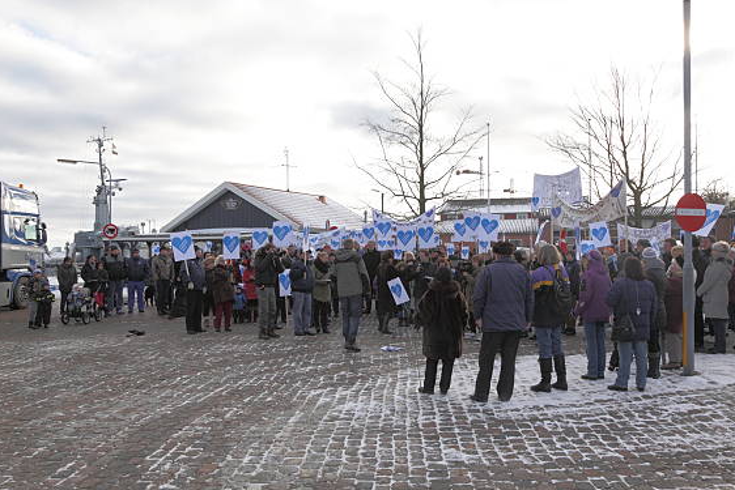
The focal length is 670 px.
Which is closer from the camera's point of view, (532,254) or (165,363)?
(165,363)

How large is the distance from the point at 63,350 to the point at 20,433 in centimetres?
655

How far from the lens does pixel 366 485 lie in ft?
17.2

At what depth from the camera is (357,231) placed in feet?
93.7

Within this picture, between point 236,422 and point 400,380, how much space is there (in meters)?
2.82

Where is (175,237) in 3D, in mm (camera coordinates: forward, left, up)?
(15972, 4543, 185)

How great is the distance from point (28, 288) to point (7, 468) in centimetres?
1246

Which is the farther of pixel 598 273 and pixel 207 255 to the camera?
pixel 207 255

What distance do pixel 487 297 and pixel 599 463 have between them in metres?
2.61

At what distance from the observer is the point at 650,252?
374 inches

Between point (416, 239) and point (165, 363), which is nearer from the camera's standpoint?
point (165, 363)

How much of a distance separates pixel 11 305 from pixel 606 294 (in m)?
20.3

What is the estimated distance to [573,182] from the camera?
64.5 feet

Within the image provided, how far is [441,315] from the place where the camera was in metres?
8.25

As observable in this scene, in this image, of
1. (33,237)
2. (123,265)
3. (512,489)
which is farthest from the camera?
(33,237)

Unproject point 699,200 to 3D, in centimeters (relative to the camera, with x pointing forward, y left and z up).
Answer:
(926, -458, 61)

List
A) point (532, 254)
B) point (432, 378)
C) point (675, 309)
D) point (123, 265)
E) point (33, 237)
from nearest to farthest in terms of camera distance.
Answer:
point (432, 378) → point (675, 309) → point (532, 254) → point (123, 265) → point (33, 237)

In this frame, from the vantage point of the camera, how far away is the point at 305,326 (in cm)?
1467

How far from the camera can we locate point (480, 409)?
24.8ft

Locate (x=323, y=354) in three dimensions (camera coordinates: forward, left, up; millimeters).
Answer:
(11788, 767, -1925)

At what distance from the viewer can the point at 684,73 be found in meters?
9.63

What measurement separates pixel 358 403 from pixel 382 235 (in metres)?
13.4

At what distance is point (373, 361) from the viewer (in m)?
11.0
